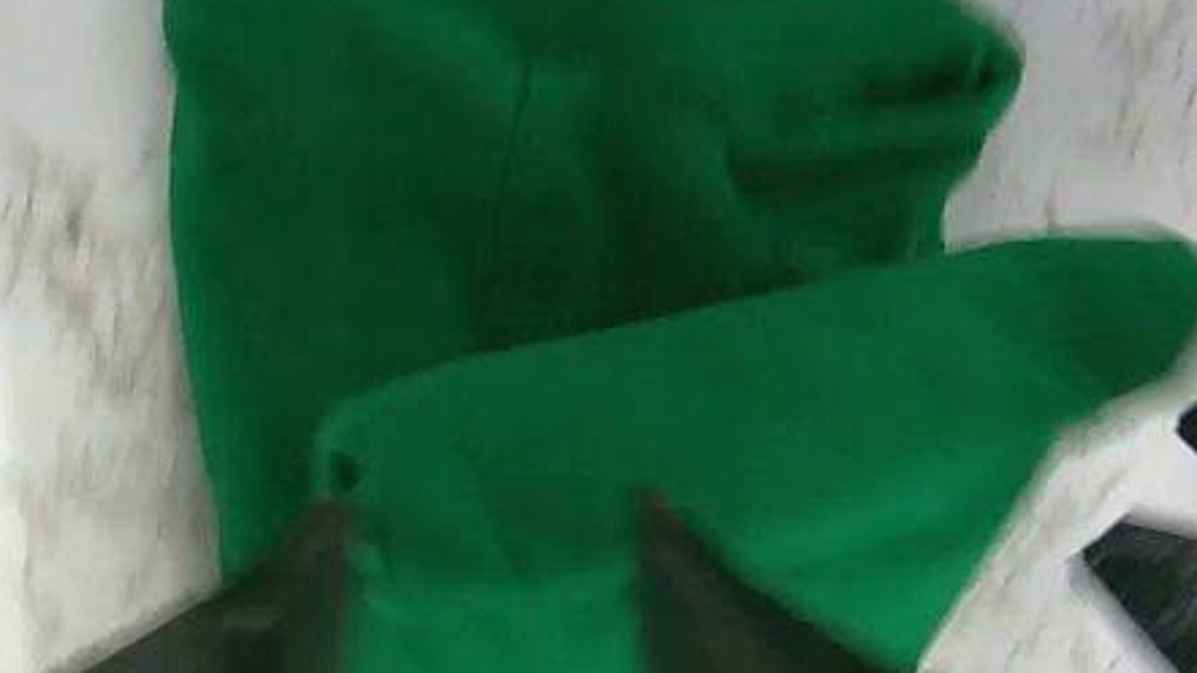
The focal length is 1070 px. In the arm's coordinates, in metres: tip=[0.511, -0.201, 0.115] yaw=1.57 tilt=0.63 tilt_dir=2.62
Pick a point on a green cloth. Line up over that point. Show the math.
Green cloth: at (552, 234)
Where the gripper would land: (346, 331)
Gap right in the image ≈ 0.047 m
Gap up in the image ≈ 0.017 m
Image right, in the arm's axes = (cos(yaw), sin(yaw)) = (cos(1.57), sin(1.57)) = (0.001, 1.000)
Image up, in the arm's axes = (-sin(yaw), cos(yaw)) = (-1.000, 0.001)
Move = gap right · image right + gap up · image up = 0.047 · (0.001, 1.000) + 0.017 · (-1.000, 0.001) = (-0.017, 0.047) m
Goal = tip + move = (0.511, -0.201) + (-0.017, 0.047) = (0.494, -0.154) m
Distance to move = √((-0.017)² + 0.047²) = 0.050 m
Already lined up (within 0.02 m)? 0.050 ≥ 0.02, so no
